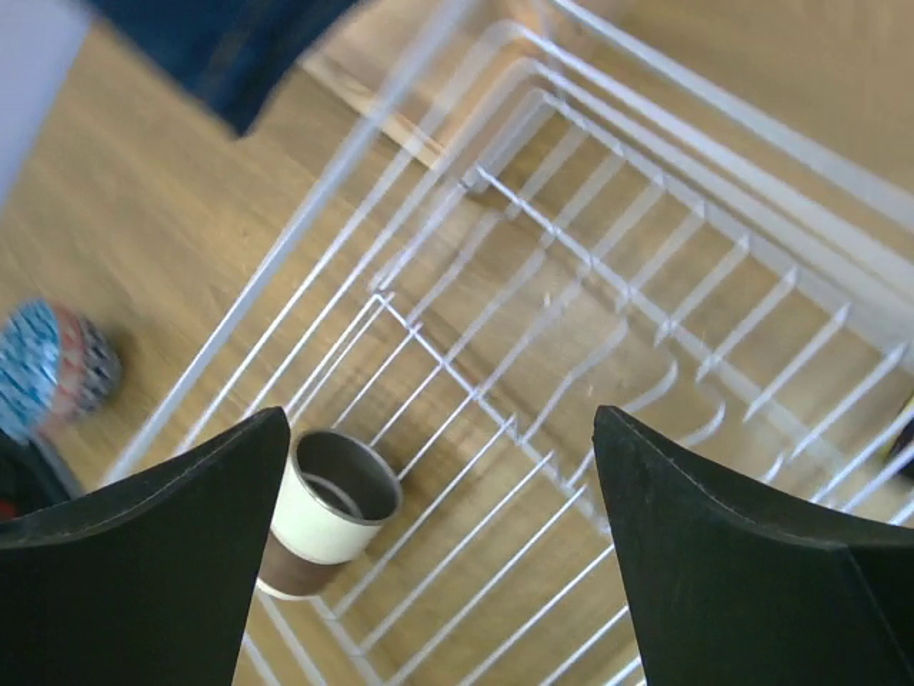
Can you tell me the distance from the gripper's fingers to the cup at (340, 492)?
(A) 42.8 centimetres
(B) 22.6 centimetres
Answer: B
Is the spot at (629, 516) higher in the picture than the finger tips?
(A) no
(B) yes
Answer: A
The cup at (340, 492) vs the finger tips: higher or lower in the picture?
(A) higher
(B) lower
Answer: B
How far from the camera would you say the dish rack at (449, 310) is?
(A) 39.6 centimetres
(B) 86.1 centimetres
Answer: A
